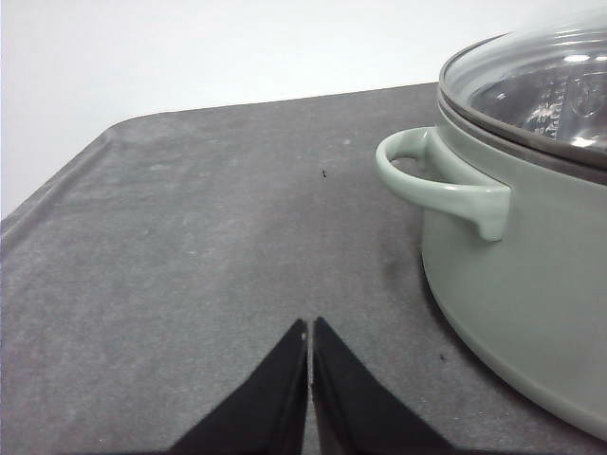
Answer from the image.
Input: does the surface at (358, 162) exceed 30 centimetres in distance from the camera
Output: Yes.
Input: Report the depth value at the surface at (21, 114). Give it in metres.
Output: 0.728 metres.
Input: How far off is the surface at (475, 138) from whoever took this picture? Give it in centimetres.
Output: 18.0 centimetres.
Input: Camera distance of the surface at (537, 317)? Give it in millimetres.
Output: 177 millimetres.
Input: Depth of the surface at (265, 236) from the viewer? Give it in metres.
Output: 0.389 metres.
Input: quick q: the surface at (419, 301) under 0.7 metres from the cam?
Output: Yes.
